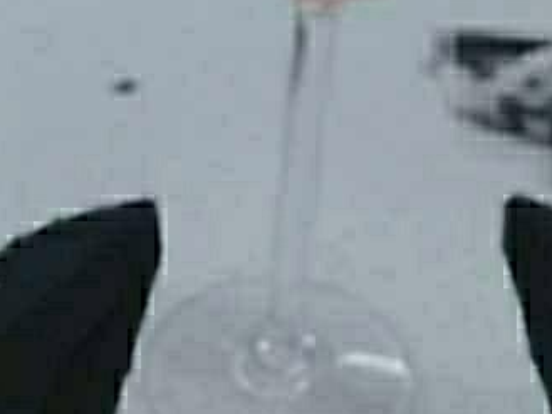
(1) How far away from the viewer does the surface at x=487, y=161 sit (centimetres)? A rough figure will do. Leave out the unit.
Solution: 35
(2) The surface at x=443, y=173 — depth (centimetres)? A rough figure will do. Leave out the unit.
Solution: 34
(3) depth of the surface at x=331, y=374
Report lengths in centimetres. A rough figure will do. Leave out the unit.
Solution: 27
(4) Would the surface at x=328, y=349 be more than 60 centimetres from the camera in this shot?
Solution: no
